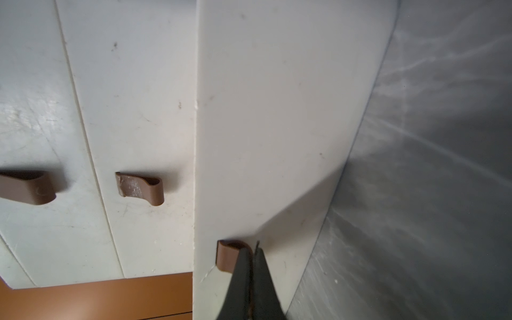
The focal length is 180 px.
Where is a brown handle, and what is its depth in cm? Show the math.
Location: (144, 188)
Opposite edges: (117, 186), (163, 192)
Span in the image = sqrt((163 - 117)^2 + (192 - 186)^2) = 46 px
Real span: about 3.7 cm
Depth = focal length * real span / span in the image = 180 * 3.7 / 46 = 14.5 cm
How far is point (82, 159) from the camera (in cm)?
13.1
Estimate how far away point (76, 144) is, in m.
0.13
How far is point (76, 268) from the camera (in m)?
0.18
